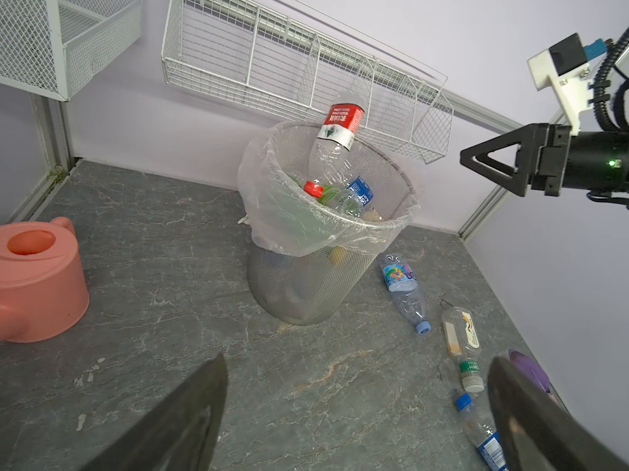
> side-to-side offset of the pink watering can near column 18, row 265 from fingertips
Left by 14.8 inches.
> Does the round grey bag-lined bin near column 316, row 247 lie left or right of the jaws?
Left.
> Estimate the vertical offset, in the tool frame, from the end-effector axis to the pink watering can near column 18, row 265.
Down by 4.0 inches.
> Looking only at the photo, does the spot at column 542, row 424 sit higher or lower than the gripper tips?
Lower.
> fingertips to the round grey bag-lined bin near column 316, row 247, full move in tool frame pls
Left by 1.7 inches, then down by 4.5 inches, then forward by 10.0 inches.
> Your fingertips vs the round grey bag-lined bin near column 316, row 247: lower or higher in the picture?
Lower.
